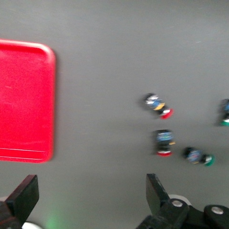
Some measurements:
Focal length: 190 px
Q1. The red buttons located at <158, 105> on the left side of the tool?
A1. nope

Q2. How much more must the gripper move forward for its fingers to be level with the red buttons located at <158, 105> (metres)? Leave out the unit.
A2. 0.345

